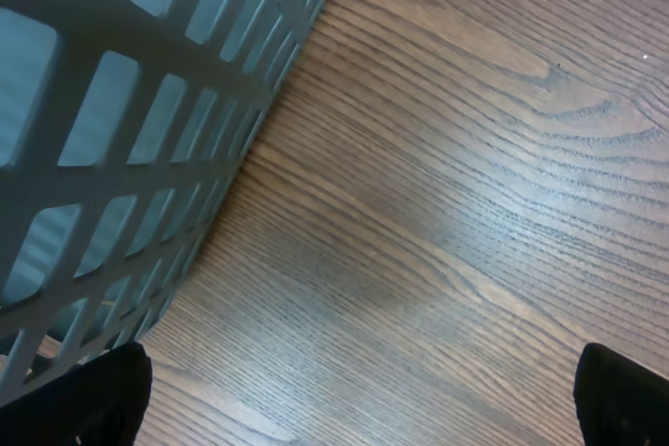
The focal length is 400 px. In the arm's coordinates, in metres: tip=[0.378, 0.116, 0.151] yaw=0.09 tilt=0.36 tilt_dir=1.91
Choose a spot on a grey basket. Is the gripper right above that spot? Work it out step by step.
Grey basket: pixel (53, 135)
Where the gripper would land: (378, 251)
Gap right in the image ~ -0.056 m
Gap up in the image ~ 0.051 m
Image right, in the arm's axes = (cos(yaw), sin(yaw)) = (cos(0.09), sin(0.09)) = (0.996, 0.090)
Image up, in the arm's axes = (-sin(yaw), cos(yaw)) = (-0.090, 0.996)
Move = gap right * image right + gap up * image up = -0.056 * (0.996, 0.090) + 0.051 * (-0.090, 0.996) = (-0.060, 0.046) m
Goal = tip + move = (0.378, 0.116) + (-0.060, 0.046) = (0.318, 0.162) m
Distance to move = sqrt((-0.060)**2 + 0.046**2) = 0.076 m
Lined up (within 0.02 m)? 0.076 >= 0.02, so no
